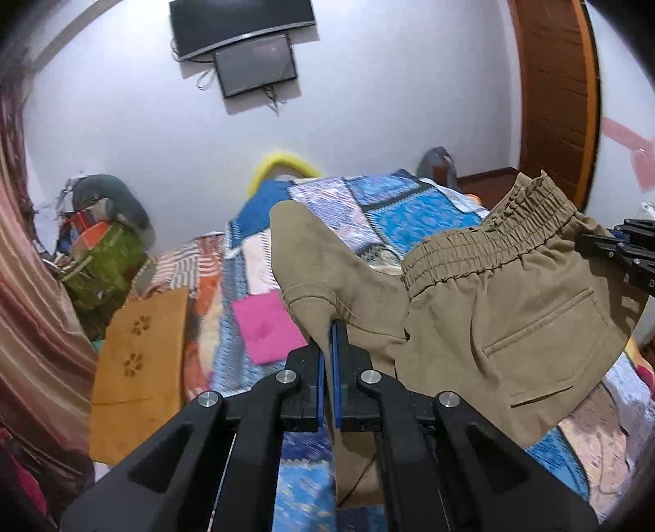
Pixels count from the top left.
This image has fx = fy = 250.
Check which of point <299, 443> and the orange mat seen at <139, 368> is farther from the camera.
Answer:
The orange mat seen at <139, 368>.
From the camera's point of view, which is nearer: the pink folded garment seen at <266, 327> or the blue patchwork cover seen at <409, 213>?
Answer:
The pink folded garment.
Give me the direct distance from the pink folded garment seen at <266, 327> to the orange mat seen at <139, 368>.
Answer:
35.5 centimetres.
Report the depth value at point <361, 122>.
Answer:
133.5 centimetres.
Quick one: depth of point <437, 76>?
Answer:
122.2 centimetres.
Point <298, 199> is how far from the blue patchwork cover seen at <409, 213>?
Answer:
29.9 centimetres.
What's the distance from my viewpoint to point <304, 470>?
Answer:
24.3 centimetres.
